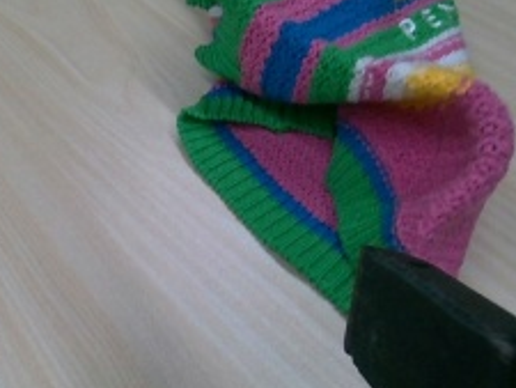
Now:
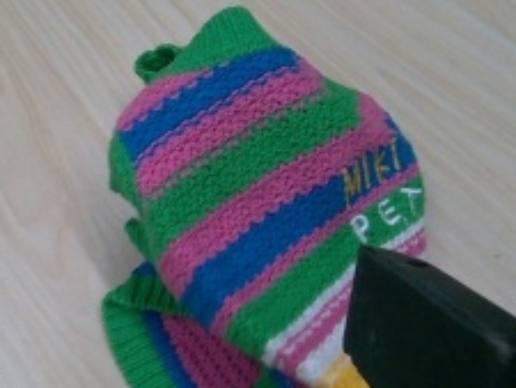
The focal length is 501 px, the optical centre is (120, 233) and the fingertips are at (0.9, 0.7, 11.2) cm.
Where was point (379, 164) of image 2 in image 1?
out of view
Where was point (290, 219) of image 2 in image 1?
[351, 10]
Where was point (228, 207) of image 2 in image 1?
out of view
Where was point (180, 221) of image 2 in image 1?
out of view
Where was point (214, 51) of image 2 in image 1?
out of view
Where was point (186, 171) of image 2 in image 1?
out of view
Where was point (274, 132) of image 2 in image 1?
out of view
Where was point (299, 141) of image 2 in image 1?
out of view
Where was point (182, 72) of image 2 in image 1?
out of view
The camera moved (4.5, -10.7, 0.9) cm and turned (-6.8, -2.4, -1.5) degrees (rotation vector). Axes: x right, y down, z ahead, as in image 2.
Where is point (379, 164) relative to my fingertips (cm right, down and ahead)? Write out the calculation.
Same point in image 1: out of view, so can't triangulate
Depth by eye: about 18.8 cm
Right of the camera = (x - centre x) * depth / focal length = (379 - 120) * 18.8 / 501 = 9.7 cm
Down from the camera = (y - centre y) * depth / focal length = (164 - 233) * 18.8 / 501 = -2.6 cm
Offset = (right, down, depth) - fingertips = (9.7, -2.6, 18.8) - (0.9, 0.7, 11.2) = (8.8, -3.3, 7.6) cm
Between the fingers? no
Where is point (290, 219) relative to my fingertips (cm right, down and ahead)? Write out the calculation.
Same point in image 1: (351, 10)
Lens distortion: small
With the camera's turn undone = (351, 10) rotated by (6.8, 2.4, 1.5) degrees = (400, -64)
Parallax in y = -64 - 219 = -283 px
Pixels from centre = -64 - 233 = -297 px
Depth = (focal length * move down - pixels from centre * move ahead) / parallax = (501 * (-10.7) - (-297) * 0.9) / (-283) = (-5360.7 - (-267.3)) / (-283) = -5093.4 / (-283) = 18.0 cm
Right of the camera = (x - centre x) * depth / focal length = (290 - 120) * 18.0 / 501 = 6.1 cm
Down from the camera = (y - centre y) * depth / focal length = (219 - 233) * 18.0 / 501 = -0.5 cm
Offset = (right, down, depth) - fingertips = (6.1, -0.5, 18.0) - (0.9, 0.7, 11.2) = (5.2, -1.2, 6.8) cm
Between the fingers? no
